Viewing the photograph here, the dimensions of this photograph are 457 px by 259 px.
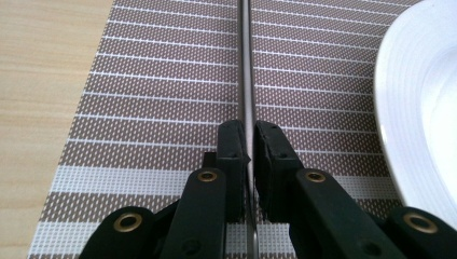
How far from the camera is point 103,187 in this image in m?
0.100

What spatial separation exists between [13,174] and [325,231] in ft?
0.396

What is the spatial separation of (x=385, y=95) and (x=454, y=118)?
0.232 feet

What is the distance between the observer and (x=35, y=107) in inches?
4.35

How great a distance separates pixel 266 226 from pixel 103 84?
4.07 inches

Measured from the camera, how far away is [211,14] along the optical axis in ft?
0.499

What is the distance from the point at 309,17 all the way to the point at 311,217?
0.490 feet

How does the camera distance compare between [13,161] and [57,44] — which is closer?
[13,161]

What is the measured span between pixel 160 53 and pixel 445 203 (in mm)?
146

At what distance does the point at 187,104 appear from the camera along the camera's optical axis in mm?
122

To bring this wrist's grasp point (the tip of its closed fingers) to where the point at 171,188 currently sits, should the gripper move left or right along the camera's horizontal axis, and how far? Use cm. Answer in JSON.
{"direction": "left", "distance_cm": 3.5}

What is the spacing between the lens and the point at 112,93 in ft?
0.389

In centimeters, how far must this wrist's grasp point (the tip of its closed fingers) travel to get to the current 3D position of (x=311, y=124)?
3.9

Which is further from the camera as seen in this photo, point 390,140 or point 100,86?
point 100,86

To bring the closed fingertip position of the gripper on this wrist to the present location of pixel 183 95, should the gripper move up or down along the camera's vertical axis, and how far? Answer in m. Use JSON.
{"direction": "up", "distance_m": 0.025}

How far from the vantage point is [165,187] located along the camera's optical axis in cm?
10.3

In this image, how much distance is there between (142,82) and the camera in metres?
0.124

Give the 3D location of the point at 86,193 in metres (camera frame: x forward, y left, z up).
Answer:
(0.098, 0.060, -0.027)

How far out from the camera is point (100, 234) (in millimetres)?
53

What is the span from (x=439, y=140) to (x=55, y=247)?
183 mm

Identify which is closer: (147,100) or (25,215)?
(25,215)

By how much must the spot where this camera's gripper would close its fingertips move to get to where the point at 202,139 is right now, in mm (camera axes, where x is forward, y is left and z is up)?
(1, 23, 3)

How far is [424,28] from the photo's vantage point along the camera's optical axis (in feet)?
0.400

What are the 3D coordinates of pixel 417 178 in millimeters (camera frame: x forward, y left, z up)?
(84, -68, -18)

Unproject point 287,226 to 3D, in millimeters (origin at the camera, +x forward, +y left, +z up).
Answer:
(92, -23, -38)
